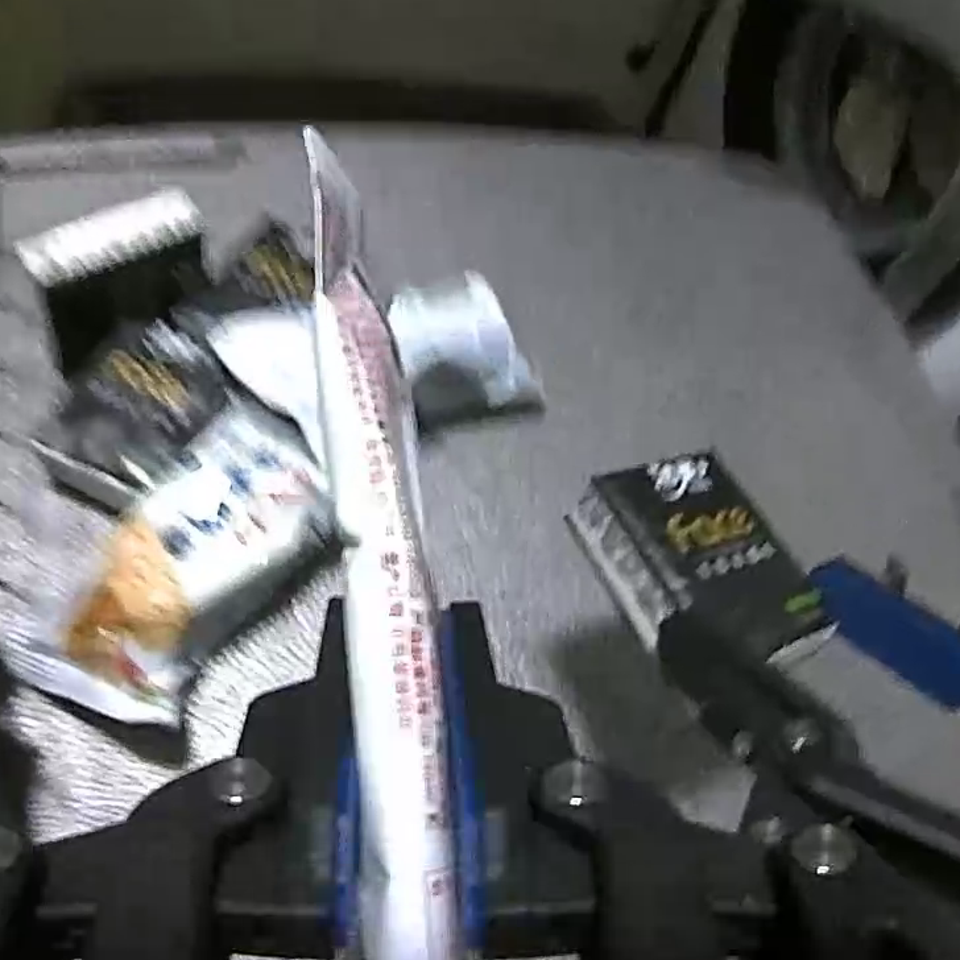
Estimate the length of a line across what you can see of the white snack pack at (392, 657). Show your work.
Real size: about 1.1 cm
Endpoints: (348, 662), (438, 653)
Apparent size = sqrt((438 - 348)^2 + (662 - 653)^2) = 90 px
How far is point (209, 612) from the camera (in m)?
0.215
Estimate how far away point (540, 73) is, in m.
0.947
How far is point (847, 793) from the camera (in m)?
0.104
